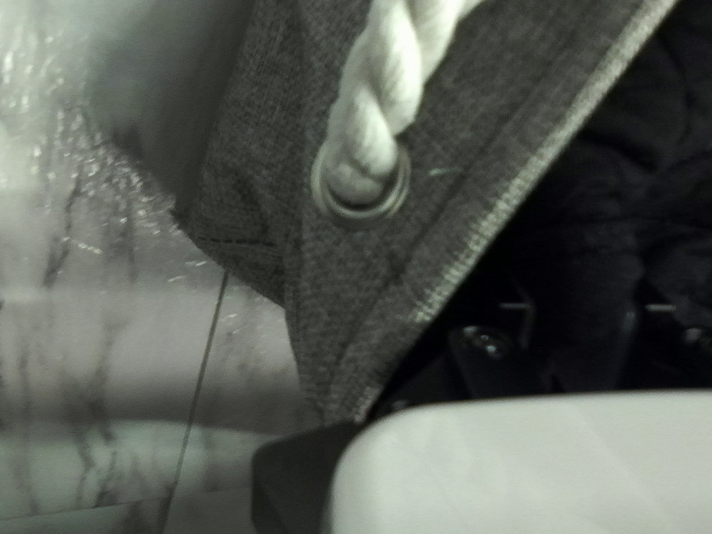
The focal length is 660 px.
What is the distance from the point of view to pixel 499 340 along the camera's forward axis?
120 millimetres

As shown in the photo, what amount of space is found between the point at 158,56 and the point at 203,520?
227 millimetres

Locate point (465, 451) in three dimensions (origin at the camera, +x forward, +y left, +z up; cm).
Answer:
(7.7, -1.2, -2.1)

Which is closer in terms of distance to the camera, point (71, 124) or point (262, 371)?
point (71, 124)

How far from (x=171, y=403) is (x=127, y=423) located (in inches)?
0.78

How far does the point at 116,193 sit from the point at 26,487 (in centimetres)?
13.6

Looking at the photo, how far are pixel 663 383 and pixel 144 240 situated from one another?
6.36 inches

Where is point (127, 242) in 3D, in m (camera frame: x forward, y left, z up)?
(0.217, 0.079, 0.009)

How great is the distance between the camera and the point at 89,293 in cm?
22.0

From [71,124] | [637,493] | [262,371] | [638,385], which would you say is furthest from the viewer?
[262,371]

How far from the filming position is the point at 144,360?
24.7 cm

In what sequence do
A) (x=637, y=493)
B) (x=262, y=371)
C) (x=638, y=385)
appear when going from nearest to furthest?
(x=637, y=493), (x=638, y=385), (x=262, y=371)

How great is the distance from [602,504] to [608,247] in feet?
0.218

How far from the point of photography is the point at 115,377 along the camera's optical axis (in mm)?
245

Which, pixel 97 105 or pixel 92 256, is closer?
pixel 97 105

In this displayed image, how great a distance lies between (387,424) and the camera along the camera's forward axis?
0.268 feet

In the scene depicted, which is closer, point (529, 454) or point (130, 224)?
point (529, 454)

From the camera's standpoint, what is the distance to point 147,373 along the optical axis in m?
0.251

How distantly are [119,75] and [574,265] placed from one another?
135 mm

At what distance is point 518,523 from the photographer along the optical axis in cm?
7.0

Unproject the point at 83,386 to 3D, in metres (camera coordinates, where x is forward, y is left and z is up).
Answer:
(0.239, 0.104, -0.046)

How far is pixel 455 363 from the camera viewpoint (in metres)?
0.117

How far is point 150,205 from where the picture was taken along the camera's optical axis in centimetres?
21.4
